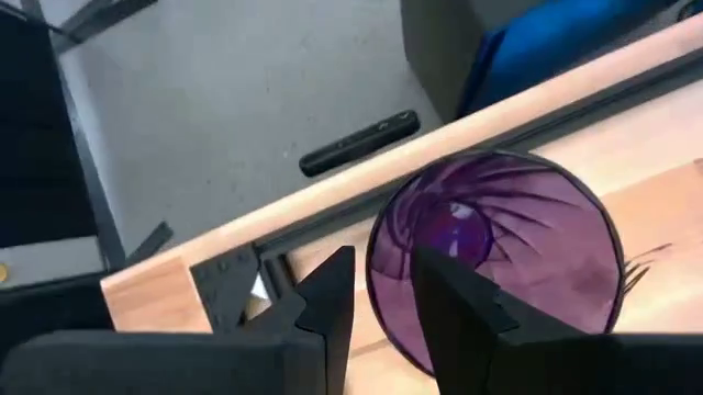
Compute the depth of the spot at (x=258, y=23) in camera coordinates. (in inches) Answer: Its depth is about 42.7 inches.
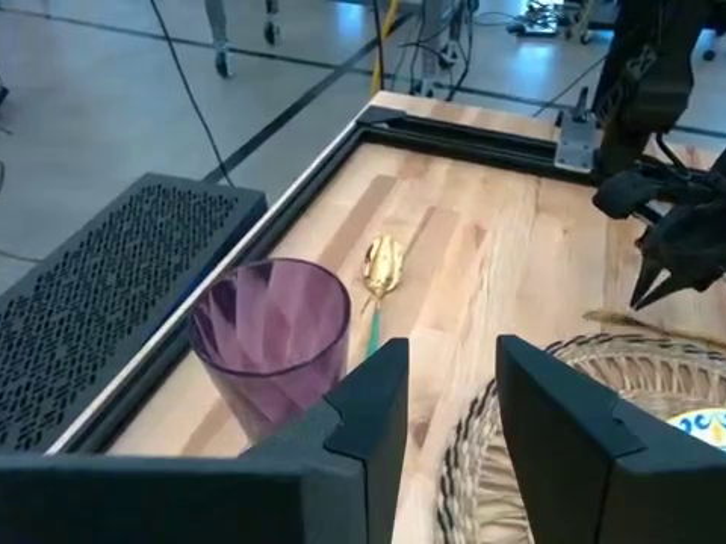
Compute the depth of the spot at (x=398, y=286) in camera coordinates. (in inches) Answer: Its depth is about 20.4 inches.
